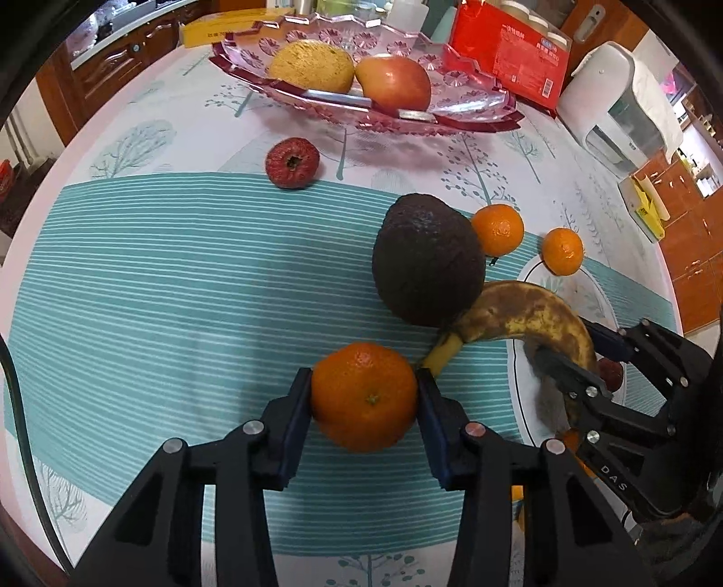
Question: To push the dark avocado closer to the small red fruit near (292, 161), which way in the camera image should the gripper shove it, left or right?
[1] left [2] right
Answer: 1

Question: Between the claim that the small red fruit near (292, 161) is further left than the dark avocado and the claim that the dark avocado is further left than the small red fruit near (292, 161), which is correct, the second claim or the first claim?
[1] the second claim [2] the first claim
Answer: 2

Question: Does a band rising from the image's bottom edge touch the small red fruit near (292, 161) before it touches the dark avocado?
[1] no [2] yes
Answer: 1

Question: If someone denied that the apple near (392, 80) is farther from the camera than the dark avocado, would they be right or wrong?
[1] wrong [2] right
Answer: 1

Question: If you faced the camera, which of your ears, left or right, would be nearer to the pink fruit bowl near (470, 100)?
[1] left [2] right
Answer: 1

